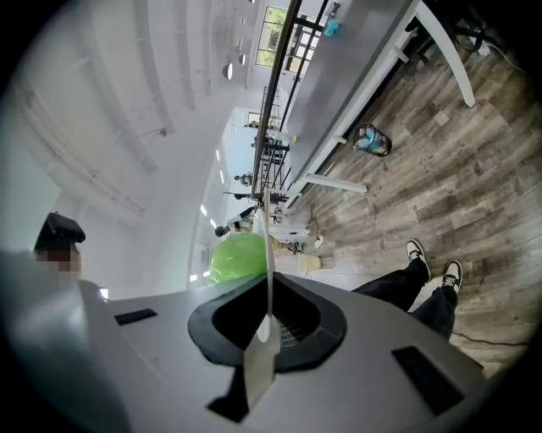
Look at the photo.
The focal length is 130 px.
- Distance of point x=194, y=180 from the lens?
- Roughly 2.90 m from the viewpoint.
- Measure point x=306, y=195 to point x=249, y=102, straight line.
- Just about 5.35 m.
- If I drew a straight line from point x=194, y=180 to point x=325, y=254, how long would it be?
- Just about 3.26 m.
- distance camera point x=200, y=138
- I'd estimate 3.32 m.
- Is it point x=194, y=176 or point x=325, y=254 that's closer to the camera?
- I'd say point x=325, y=254.
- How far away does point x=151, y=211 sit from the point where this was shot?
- Close to 2.12 m.
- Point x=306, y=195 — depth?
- Maybe 2.33 m.
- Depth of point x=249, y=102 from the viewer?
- Point x=249, y=102 sits about 4.60 m away.
